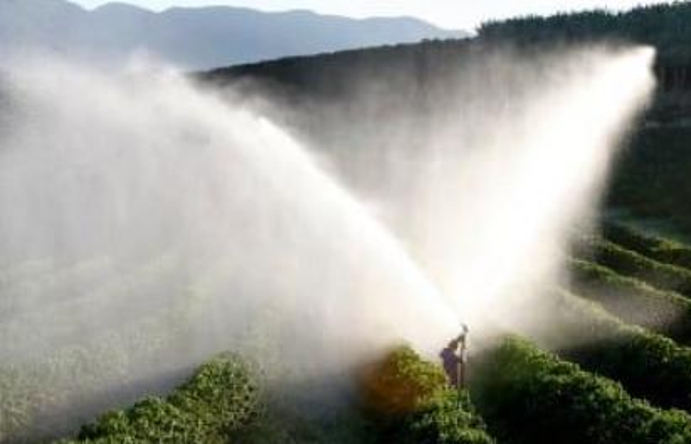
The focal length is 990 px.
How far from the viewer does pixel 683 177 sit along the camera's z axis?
73.0m

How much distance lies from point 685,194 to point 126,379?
50743 millimetres

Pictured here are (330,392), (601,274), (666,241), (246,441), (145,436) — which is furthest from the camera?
(666,241)

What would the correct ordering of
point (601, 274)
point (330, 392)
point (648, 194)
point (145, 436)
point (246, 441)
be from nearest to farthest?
point (145, 436) → point (246, 441) → point (330, 392) → point (601, 274) → point (648, 194)

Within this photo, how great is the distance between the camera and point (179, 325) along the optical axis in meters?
33.6

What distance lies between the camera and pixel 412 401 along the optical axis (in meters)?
23.1

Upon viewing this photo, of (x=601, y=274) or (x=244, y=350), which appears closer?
(x=244, y=350)

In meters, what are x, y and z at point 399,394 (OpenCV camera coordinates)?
(1.32, 4.24, 24.19)

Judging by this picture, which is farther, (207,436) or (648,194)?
(648,194)

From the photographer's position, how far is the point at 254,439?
24.7 meters

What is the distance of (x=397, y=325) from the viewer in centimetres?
3539

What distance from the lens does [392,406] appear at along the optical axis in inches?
957

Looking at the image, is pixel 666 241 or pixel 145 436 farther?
pixel 666 241

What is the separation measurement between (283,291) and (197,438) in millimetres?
20183

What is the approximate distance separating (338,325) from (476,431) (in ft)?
58.2

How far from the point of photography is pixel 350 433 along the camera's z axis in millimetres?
25261

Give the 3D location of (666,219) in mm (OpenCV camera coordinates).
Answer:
(21037, -156, 64751)

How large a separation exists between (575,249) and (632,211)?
18.9 metres

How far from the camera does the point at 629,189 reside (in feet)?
241

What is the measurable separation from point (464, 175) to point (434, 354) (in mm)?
35856

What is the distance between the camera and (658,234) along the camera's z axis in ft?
200

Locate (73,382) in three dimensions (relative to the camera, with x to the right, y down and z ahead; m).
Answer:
(-7.05, 4.16, 25.51)

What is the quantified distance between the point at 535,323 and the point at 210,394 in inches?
619
